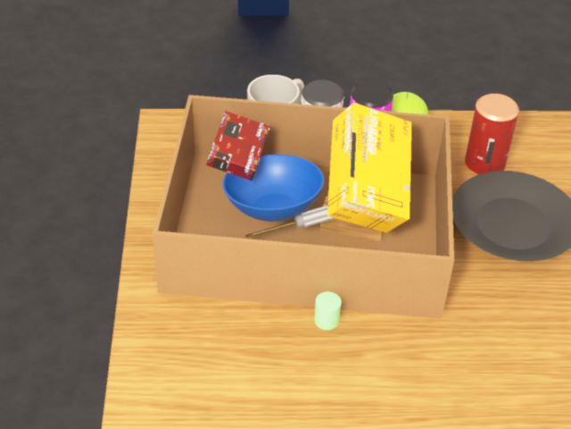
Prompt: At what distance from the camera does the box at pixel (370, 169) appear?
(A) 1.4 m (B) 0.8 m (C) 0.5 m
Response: A

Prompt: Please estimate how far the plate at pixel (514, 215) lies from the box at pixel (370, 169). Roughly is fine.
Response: 0.3 m

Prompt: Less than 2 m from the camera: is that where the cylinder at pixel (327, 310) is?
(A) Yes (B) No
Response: A

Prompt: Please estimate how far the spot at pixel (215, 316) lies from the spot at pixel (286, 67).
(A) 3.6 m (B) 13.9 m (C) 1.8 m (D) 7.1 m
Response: C

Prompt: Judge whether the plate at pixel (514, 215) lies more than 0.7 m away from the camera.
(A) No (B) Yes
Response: B

